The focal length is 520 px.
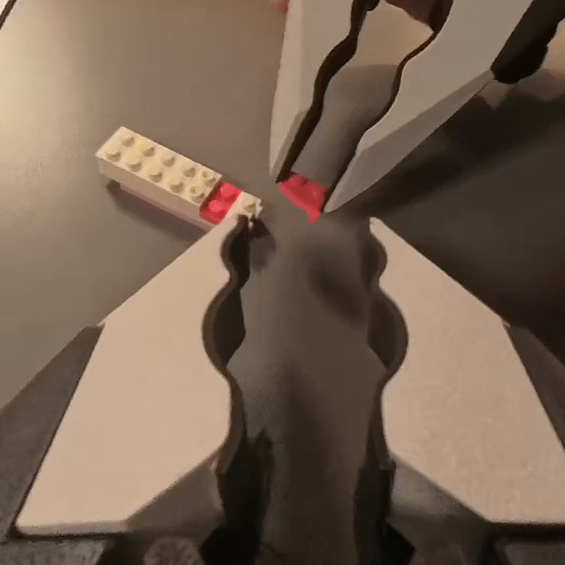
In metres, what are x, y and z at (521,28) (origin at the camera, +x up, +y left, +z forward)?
(0.073, -0.069, 0.145)

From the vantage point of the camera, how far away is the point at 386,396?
3.15 inches

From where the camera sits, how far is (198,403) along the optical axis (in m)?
0.080

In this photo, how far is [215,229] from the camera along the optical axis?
125 mm

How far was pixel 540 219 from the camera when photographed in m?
0.216

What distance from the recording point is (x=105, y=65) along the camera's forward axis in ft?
0.710

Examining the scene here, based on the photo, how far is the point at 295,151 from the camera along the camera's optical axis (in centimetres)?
16.5

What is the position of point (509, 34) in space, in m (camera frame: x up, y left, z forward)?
(0.072, -0.066, 0.145)

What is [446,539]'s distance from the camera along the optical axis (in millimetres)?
67

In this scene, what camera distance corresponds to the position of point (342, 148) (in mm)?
216

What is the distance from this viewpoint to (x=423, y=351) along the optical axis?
89 mm
